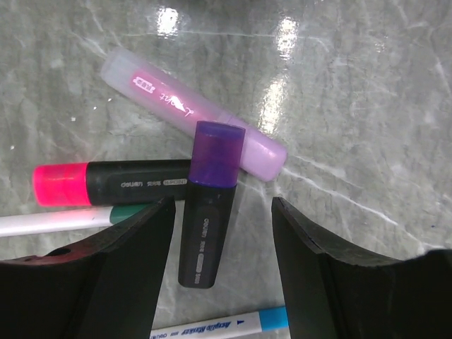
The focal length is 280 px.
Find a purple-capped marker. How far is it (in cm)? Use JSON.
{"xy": [219, 141], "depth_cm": 14.3}
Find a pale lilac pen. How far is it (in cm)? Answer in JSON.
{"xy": [143, 82], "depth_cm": 15.6}
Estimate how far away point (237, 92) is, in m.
0.172
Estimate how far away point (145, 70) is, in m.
0.157
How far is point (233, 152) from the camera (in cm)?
14.6
